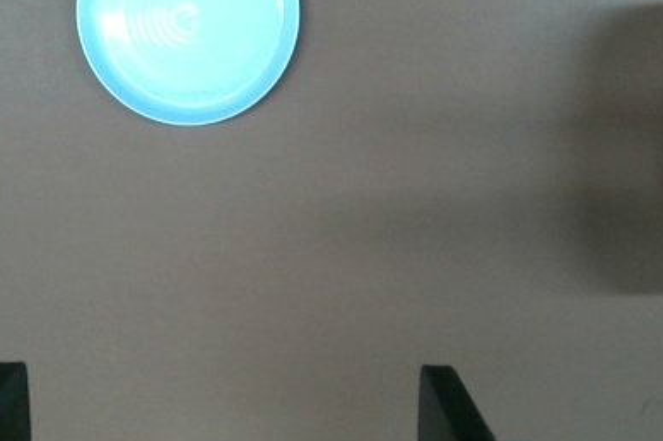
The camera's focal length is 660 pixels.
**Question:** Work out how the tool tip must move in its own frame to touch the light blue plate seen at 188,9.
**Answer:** left by 2.2 in; up by 5.8 in; forward by 16.2 in

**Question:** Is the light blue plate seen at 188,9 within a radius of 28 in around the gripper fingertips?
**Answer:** yes

